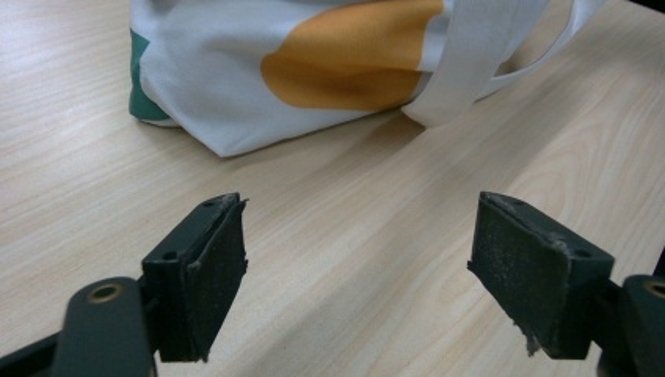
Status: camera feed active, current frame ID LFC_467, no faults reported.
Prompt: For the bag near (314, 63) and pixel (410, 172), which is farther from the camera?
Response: pixel (410, 172)

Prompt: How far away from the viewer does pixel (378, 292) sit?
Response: 0.149 meters

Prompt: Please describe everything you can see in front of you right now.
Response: I'm looking down at a pale surface with a wood-grain pattern, with my two dark, worn gripper fingers open on either side of the view. Beyond them, at the top, is part of a white fabric bag with orange and green patches and a pale strap.

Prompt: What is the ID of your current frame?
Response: The current frame ID is LFC_467.

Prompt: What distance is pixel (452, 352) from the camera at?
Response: 0.137 meters

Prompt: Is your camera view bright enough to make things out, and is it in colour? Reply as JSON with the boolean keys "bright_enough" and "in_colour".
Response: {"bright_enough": true, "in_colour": true}

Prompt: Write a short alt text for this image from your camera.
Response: An open black gripper in front of a white cloth bag with orange and green shapes on a light wood-grain surface.

